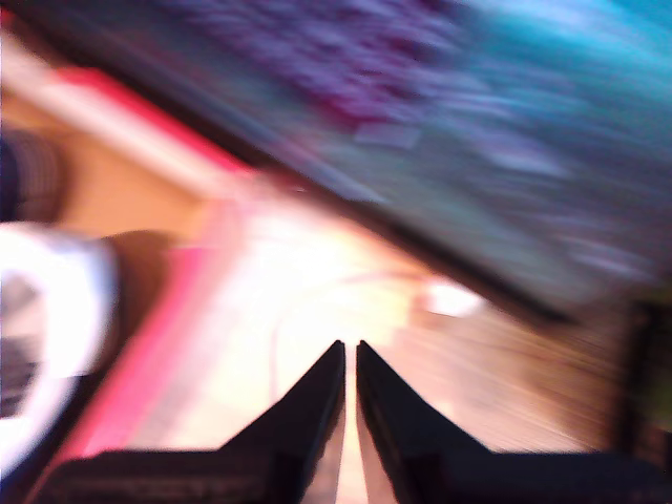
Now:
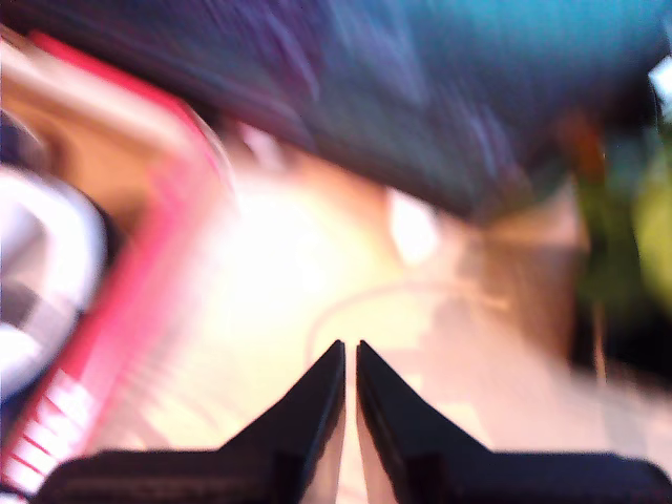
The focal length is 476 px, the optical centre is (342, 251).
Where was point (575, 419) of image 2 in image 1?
out of view
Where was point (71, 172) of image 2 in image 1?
[81, 201]
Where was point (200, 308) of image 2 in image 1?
[210, 371]
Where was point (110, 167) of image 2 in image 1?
[126, 200]
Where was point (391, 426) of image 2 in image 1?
on the gripper
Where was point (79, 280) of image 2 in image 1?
[84, 354]
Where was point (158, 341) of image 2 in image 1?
[159, 406]
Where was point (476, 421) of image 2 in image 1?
out of view
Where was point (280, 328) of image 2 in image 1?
hidden
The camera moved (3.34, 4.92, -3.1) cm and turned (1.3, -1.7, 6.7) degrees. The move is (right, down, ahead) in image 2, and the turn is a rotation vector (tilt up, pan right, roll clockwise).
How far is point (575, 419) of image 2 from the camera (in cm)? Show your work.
Match in image 1: out of view, so can't triangulate
Estimated depth ~ 32.0 cm
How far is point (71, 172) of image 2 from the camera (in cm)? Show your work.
Match in image 1: (81, 201)
Lens distortion: small
Without the rotation = (81, 201) rotated by (-1.3, 1.7, -6.7) degrees = (96, 242)
Shift in y = 242 - 172 = 70 px
Pixels from centre = 242 - 251 = -9 px
Depth = (focal length * move down - pixels from centre * move ahead) / shift = (476 * 4.92 - (-9) * (-3.1)) / 70 = (2341.92 - 27.9) / 70 = 2314.02 / 70 = 33.1 cm
